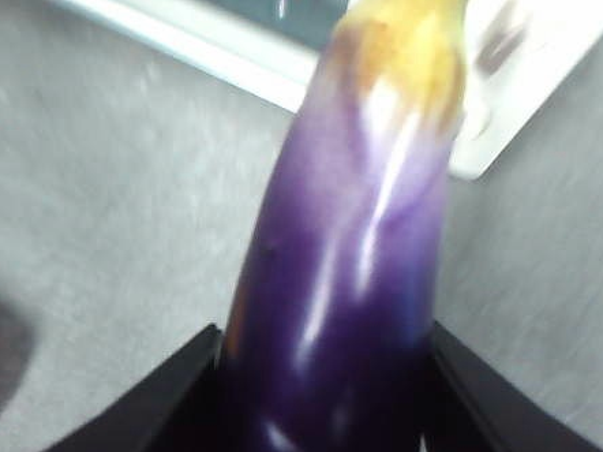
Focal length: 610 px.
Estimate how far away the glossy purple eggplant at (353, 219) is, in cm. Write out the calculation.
Actual size ≈ 2.8 cm
Edges: (261, 206), (439, 231)
Size in pixels = sqrt((439 - 261)^2 + (231 - 206)^2) = 180 px
Depth = focal length * actual size / size in pixels = 610 * 2.8 / 180 = 9.5 cm
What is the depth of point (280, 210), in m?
0.093
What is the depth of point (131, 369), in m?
0.319
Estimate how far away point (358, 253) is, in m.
0.087
